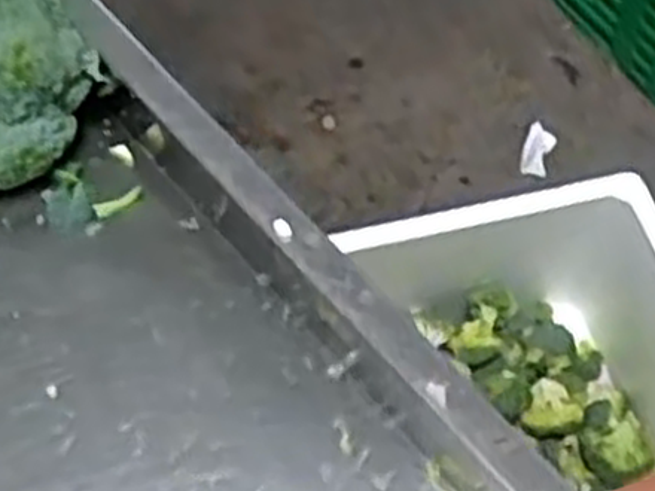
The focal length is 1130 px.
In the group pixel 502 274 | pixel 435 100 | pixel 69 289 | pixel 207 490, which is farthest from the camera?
pixel 435 100

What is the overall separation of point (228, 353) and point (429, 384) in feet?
0.315

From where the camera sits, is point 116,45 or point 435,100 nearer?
point 116,45

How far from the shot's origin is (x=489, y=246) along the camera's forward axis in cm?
119.2

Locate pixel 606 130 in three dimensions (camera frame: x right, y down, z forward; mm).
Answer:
(371, -153, 1551)

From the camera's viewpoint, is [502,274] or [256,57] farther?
[256,57]

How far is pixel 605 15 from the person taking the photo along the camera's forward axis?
1.602 meters

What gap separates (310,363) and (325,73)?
1.110 m

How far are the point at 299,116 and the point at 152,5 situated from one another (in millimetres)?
295

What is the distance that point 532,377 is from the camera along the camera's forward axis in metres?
1.259

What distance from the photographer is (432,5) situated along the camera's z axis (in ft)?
5.481

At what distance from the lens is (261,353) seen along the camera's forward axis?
510 millimetres

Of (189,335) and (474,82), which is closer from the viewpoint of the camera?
(189,335)

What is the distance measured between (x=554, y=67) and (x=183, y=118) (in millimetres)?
1152

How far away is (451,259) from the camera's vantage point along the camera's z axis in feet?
3.932

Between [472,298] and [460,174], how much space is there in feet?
1.028

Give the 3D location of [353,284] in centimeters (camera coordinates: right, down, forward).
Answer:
(1.1, 1.7, 49.0)

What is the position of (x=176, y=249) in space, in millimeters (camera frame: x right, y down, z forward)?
(-73, 2, 538)

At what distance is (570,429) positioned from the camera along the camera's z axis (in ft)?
4.004

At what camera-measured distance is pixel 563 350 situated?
1295 mm

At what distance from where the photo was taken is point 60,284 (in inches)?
20.51

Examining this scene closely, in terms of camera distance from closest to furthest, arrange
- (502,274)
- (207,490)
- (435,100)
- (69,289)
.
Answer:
1. (207,490)
2. (69,289)
3. (502,274)
4. (435,100)

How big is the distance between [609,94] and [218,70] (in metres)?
0.542
